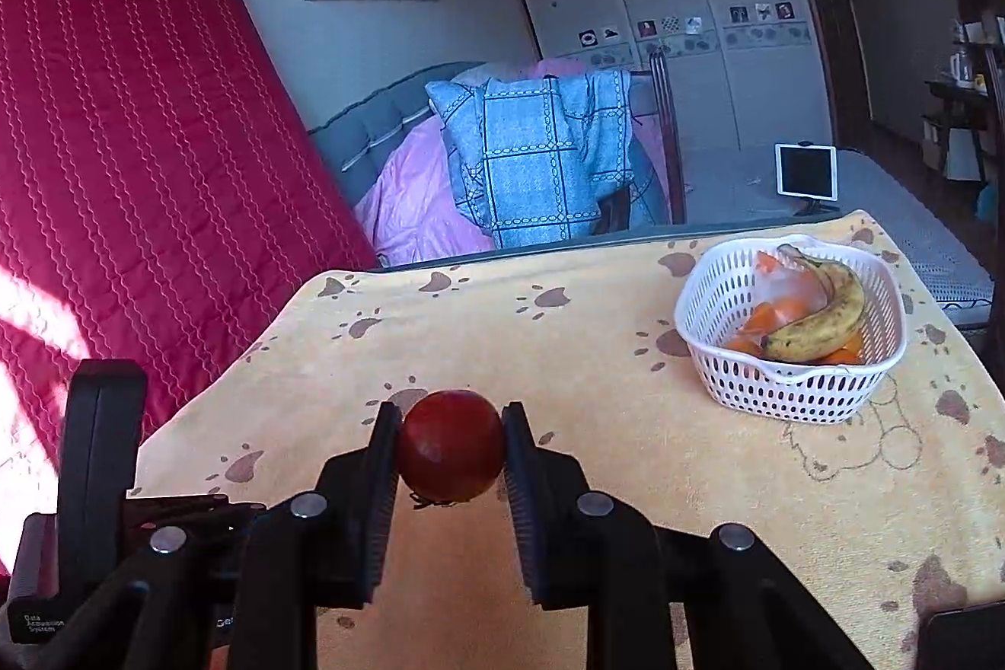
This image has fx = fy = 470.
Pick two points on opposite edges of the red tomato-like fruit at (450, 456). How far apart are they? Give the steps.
True size ≈ 2.8 cm
Endpoints: (450, 390), (450, 502)
Apparent size = 502 - 390 = 112 px
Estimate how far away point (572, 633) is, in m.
0.190
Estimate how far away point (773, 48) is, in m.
2.499
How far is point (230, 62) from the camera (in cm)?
112.4
